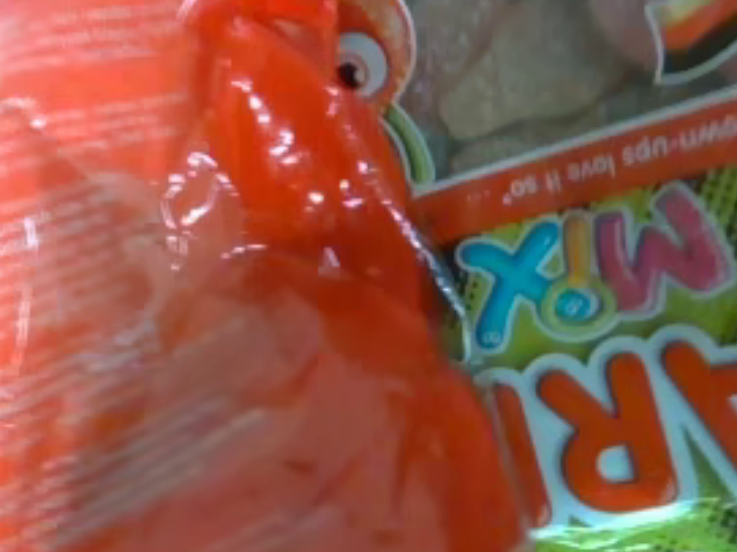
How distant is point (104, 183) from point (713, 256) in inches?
2.76

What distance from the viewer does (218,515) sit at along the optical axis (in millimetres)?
88

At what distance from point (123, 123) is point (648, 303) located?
0.066 meters

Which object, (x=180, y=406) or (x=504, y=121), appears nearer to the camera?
(x=180, y=406)

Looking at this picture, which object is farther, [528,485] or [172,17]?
[528,485]

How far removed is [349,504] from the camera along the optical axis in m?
0.089

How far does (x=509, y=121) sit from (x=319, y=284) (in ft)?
0.126

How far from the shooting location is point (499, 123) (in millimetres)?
117

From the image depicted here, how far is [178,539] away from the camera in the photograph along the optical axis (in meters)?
0.088

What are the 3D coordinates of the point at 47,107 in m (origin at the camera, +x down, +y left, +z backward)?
(-0.018, 0.035, -0.094)

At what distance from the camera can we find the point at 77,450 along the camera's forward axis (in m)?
0.089

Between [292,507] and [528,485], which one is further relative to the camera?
[528,485]

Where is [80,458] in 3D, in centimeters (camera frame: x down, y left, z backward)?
(1.9, 3.0, -8.9)

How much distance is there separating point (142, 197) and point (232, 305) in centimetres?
1.5

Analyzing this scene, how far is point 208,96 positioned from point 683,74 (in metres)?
0.054

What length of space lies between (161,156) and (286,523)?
0.132 feet

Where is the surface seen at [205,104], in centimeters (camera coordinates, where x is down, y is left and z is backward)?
(-1.8, 1.8, -9.4)

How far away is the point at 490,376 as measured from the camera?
12.0 centimetres

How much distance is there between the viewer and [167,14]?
96mm

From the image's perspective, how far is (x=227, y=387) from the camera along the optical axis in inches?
3.52

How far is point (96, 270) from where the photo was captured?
0.091 metres
